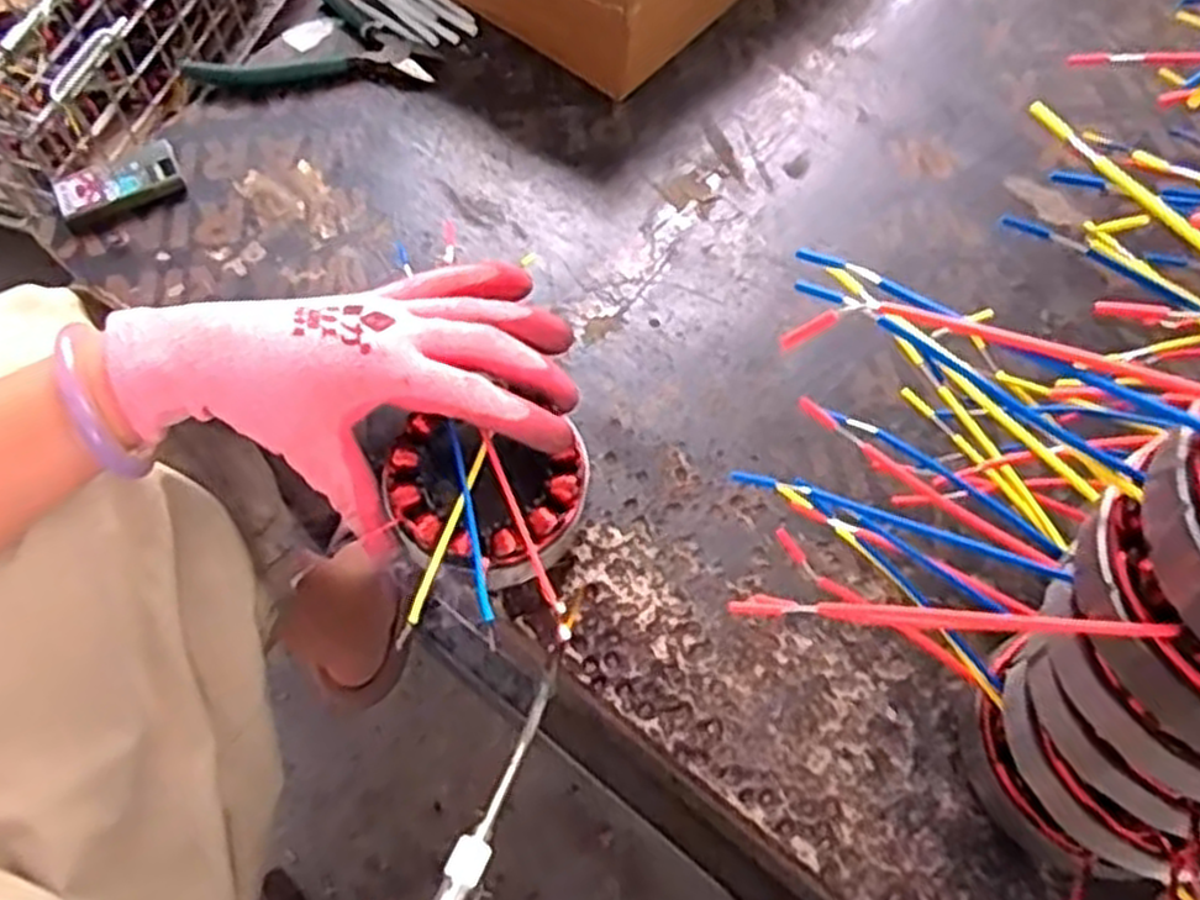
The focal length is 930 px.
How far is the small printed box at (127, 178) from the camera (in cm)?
52.2
